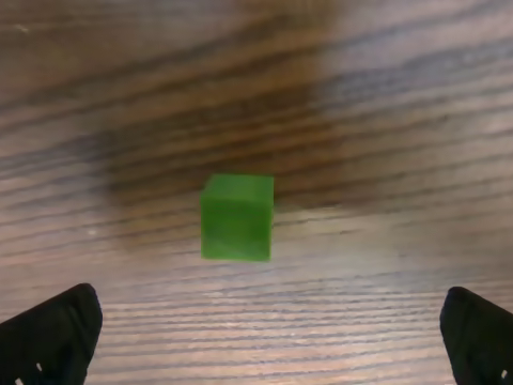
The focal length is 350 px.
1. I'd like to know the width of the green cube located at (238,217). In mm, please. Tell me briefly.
The width across the green cube located at (238,217) works out to 25 millimetres.
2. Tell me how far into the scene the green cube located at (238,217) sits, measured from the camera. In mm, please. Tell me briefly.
Along the camera's viewing axis, the green cube located at (238,217) is 125 millimetres out.
